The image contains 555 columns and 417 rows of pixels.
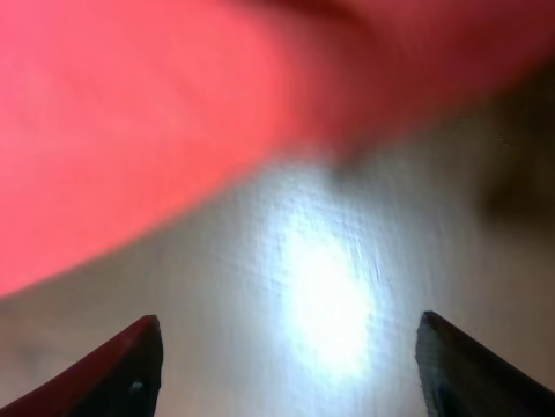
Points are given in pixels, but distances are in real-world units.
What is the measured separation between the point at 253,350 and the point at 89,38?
153mm

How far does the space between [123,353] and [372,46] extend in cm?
10.7

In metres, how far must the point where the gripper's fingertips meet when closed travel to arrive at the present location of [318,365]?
0.072

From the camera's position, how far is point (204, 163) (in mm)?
154

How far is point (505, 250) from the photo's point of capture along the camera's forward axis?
0.115m

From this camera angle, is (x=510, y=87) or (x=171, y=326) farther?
(x=171, y=326)

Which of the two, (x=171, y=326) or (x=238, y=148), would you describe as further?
(x=171, y=326)

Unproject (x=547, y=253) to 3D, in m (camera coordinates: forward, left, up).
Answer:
(0.111, -0.082, -0.014)

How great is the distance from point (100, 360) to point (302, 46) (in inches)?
4.20

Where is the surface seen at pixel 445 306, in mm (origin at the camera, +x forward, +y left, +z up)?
(128, -58, -34)

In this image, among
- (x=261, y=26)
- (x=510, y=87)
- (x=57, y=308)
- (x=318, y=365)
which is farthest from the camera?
(x=57, y=308)

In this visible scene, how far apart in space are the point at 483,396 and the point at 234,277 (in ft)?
0.375

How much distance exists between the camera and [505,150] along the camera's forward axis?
0.108 metres

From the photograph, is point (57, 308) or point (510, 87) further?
point (57, 308)

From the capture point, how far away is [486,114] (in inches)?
4.23

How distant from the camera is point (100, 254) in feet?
0.644

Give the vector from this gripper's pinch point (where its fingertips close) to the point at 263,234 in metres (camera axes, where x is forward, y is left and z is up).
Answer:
(0.056, 0.008, 0.024)

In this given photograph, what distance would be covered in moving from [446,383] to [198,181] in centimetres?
11.5

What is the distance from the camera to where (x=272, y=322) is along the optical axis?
0.531ft

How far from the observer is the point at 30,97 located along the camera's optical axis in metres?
0.186

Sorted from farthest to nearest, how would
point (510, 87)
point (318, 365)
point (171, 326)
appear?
point (171, 326)
point (318, 365)
point (510, 87)

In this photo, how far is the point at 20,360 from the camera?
10.34 inches

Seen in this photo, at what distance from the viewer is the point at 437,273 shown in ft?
0.415

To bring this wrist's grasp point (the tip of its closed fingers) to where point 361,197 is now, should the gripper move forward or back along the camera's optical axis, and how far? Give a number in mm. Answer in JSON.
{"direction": "forward", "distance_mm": 35}

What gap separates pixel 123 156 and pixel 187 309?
0.253 ft

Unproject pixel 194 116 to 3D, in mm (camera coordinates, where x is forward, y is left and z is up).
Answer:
(149, 33, 36)

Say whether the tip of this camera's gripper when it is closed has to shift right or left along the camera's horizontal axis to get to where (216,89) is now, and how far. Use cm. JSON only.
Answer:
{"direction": "left", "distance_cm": 2.5}
